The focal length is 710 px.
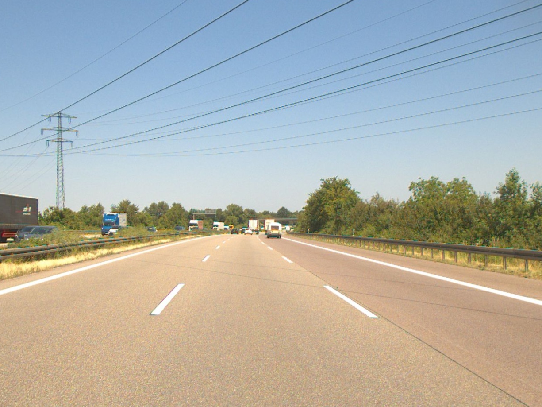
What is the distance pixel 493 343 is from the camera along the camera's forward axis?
9503 mm

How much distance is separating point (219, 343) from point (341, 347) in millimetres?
1586

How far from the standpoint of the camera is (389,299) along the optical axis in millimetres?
15193

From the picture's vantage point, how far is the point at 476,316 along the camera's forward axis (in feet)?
40.1

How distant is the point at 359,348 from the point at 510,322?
3754 millimetres

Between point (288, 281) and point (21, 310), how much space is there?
341 inches

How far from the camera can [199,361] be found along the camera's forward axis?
808cm

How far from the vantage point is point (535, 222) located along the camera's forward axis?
3639cm

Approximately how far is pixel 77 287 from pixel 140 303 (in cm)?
406

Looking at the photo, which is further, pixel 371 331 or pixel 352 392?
pixel 371 331

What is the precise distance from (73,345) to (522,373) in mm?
5360

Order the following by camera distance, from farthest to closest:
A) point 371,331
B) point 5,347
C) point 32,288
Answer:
1. point 32,288
2. point 371,331
3. point 5,347

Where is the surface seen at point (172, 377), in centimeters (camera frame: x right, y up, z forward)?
(-101, -169, 722)

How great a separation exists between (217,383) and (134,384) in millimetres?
809

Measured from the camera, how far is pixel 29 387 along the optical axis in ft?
21.9

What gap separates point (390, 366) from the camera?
797cm

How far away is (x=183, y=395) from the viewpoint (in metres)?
6.47

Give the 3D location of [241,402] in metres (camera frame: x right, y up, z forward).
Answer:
(-0.25, -1.65, 6.17)

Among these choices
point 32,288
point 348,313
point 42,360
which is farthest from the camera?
point 32,288

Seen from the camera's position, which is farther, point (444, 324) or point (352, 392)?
point (444, 324)

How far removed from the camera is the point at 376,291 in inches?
666

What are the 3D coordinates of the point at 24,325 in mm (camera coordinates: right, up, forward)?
(-3779, -1786, 10807)

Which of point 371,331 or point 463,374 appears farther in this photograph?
point 371,331
